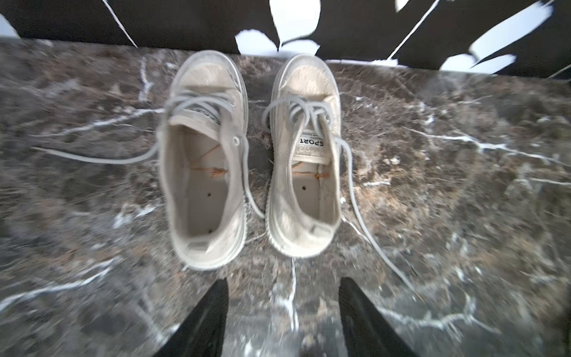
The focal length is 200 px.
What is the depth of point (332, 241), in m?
0.26
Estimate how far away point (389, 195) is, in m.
0.29
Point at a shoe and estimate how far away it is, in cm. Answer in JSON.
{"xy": [201, 153], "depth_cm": 24.5}
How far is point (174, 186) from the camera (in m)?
0.19
